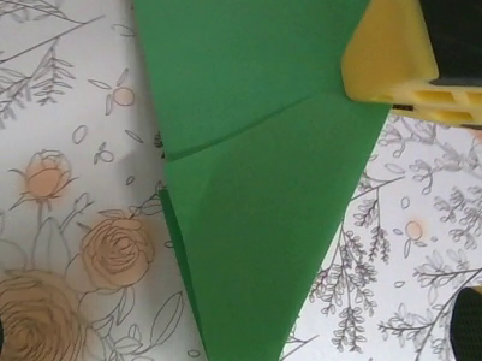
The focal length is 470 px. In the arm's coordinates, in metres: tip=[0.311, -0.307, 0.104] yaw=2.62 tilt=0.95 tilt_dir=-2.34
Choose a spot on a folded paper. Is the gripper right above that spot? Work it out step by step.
Folded paper: pixel (248, 140)
Going straight down, the gripper lands at: (146, 338)
Offset right in the picture ≈ 0.024 m
Offset up in the picture ≈ 0.062 m
Picture right, in the arm's axes = (cos(yaw), sin(yaw)) = (cos(2.62), sin(2.62)) = (-0.867, 0.498)
Picture up, in the arm's axes = (-sin(yaw), cos(yaw)) = (-0.498, -0.867)
Move = offset right · picture right + offset up · picture up = 0.024 · (-0.867, 0.498) + 0.062 · (-0.498, -0.867) = (-0.052, -0.042) m
New position = tip + move = (0.311, -0.307) + (-0.052, -0.042) = (0.259, -0.349) m
Length of the move = √((-0.052)² + (-0.042)²) = 0.067 m
Lined up (within 0.02 m)? 0.067 ≥ 0.02, so no
